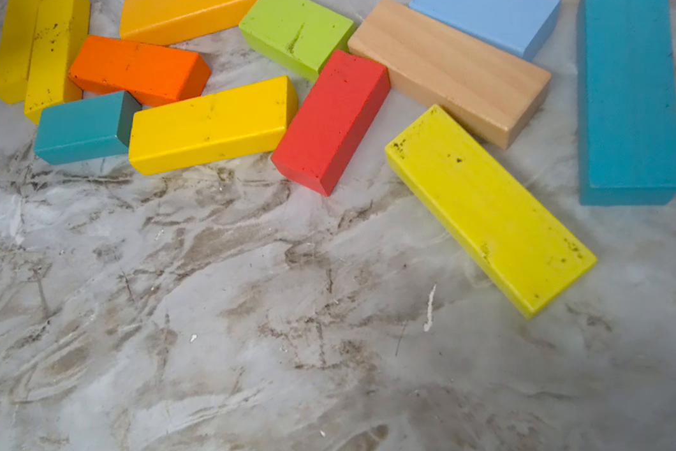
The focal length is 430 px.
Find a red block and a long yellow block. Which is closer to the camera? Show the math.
Red block: pixel (333, 121), depth ≈ 19.7 cm
Long yellow block: pixel (524, 249), depth ≈ 15.8 cm
Compare the depths: 15.8 < 19.7
Answer: long yellow block
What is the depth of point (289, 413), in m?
0.182
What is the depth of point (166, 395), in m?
0.200
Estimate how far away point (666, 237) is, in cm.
15.8
